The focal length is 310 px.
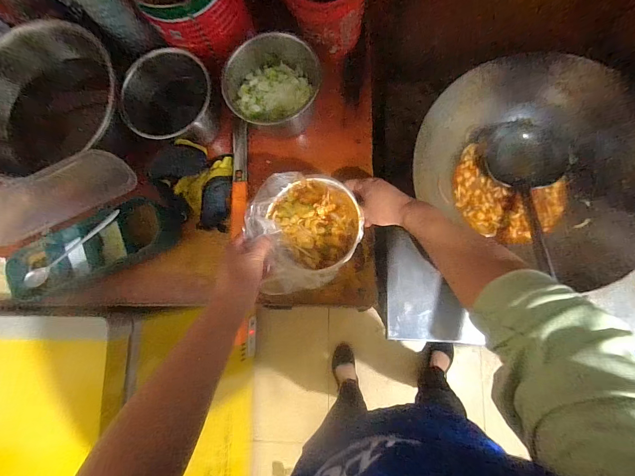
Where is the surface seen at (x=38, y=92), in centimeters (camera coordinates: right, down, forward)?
(-52.7, -27.5, 59.3)

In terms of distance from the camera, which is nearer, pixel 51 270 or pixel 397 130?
pixel 51 270

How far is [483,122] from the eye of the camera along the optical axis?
0.568 m

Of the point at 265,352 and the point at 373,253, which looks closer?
the point at 373,253

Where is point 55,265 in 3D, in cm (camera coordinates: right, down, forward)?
(-42.6, 4.5, 51.1)

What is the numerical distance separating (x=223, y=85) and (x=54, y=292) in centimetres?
43.8

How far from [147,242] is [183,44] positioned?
0.317 m

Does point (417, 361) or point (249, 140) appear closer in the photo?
point (249, 140)

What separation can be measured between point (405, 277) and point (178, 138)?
0.479 meters

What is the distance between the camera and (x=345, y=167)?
52.7 cm

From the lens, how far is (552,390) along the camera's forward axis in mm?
242

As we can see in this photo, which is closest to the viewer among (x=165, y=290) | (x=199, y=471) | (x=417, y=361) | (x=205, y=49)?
(x=205, y=49)

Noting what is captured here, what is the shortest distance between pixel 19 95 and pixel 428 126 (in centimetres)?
72.8

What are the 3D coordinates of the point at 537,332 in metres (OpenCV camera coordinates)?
(0.183, 0.079, 0.261)

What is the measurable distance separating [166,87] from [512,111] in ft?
1.962

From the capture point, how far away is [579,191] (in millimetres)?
547

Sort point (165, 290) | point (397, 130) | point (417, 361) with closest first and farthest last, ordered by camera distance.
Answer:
point (165, 290) < point (397, 130) < point (417, 361)

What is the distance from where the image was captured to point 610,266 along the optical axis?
46.2 cm

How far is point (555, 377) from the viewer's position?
9.55 inches

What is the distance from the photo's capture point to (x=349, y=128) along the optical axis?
560 millimetres

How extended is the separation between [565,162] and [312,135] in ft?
1.476

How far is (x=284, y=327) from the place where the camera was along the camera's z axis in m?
1.269

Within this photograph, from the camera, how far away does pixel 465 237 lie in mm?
368
